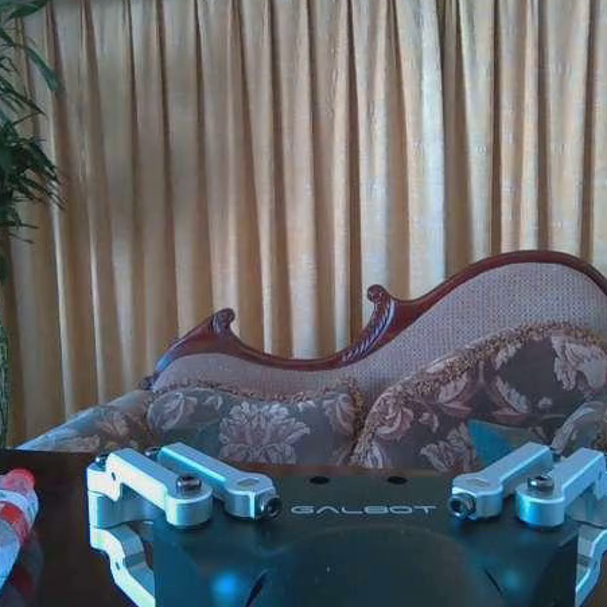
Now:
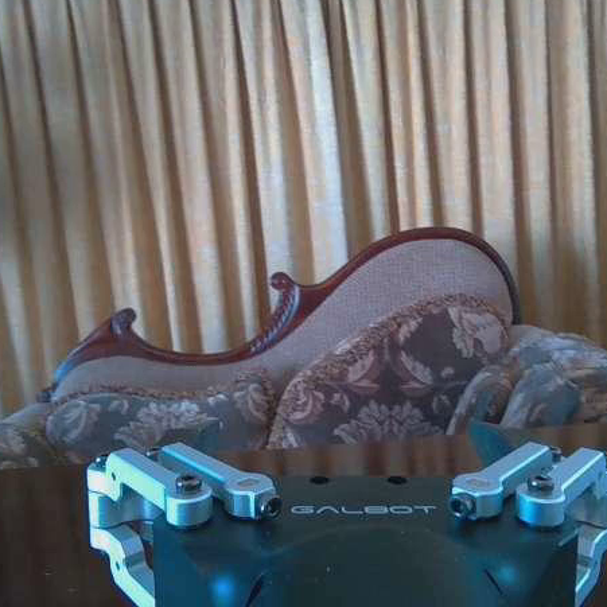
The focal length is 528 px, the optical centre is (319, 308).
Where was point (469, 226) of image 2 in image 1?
[576, 251]
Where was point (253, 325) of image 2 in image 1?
[345, 334]
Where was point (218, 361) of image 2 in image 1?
[310, 367]
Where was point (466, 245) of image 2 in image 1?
[573, 271]
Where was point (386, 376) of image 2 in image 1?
[480, 400]
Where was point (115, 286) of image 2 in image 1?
[216, 285]
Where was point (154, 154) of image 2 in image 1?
[262, 162]
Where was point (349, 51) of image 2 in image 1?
[462, 66]
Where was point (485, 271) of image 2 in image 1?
[592, 300]
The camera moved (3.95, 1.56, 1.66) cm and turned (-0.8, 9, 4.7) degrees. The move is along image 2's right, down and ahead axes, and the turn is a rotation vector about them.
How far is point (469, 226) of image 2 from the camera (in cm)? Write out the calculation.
Same point in image 1: (576, 251)
Lens distortion: small
Without the rotation = (576, 251) rotated by (0.8, -9, -4.7) degrees = (475, 231)
Shift in x = 475 - 469 = 6 px, too small to triangulate
Depth by eye ≈ 233.5 cm
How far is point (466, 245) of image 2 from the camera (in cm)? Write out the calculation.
Same point in image 1: (573, 271)
Lens distortion: small
Without the rotation = (573, 271) rotated by (0.8, -9, -4.7) degrees = (474, 250)
Shift in x = 474 - 466 = 8 px, too small to triangulate
Depth by eye ≈ 177.9 cm
